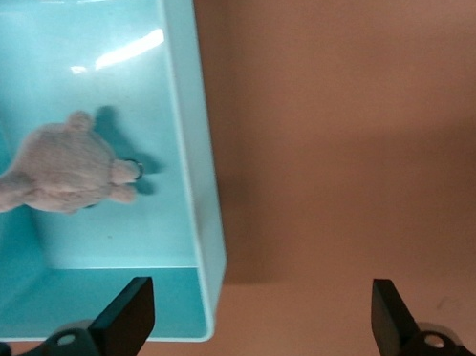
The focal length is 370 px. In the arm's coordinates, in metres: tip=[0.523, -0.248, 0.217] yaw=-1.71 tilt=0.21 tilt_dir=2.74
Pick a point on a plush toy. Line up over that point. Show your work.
Plush toy: pixel (65, 169)
Spot straight below the gripper: (287, 157)
Gap right in the picture ≈ -0.196 m
Gap up in the picture ≈ 0.008 m, after correcting for the viewing angle (in raw pixels, the point is below the landing spot)
Picture right, in the arm's axes = (cos(yaw), sin(yaw)) = (cos(-1.71), sin(-1.71)) = (-0.139, -0.990)
Picture up, in the arm's axes = (-sin(yaw), cos(yaw)) = (0.990, -0.139)
Move = gap right · picture right + gap up · picture up = -0.196 · (-0.139, -0.990) + 0.008 · (0.990, -0.139) = (0.035, 0.193) m
Target = tip + move = (0.523, -0.248) + (0.035, 0.193) = (0.558, -0.055) m
Length of the move = √(0.035² + 0.193²) = 0.196 m
Already lined up (within 0.02 m)? 0.196 ≥ 0.02, so no
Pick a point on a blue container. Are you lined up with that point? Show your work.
Blue container: pixel (86, 27)
Spot straight below the gripper: (287, 157)
Gap right in the picture ≈ -0.187 m
Gap up in the picture ≈ 0.130 m
Picture right, in the arm's axes = (cos(yaw), sin(yaw)) = (cos(-1.71), sin(-1.71)) = (-0.139, -0.990)
Picture up, in the arm's axes = (-sin(yaw), cos(yaw)) = (0.990, -0.139)
Move = gap right · picture right + gap up · picture up = -0.187 · (-0.139, -0.990) + 0.130 · (0.990, -0.139) = (0.155, 0.167) m
Target = tip + move = (0.523, -0.248) + (0.155, 0.167) = (0.678, -0.081) m
Length of the move = √(0.155² + 0.167²) = 0.228 m
Lined up (within 0.02 m)? 0.228 ≥ 0.02, so no
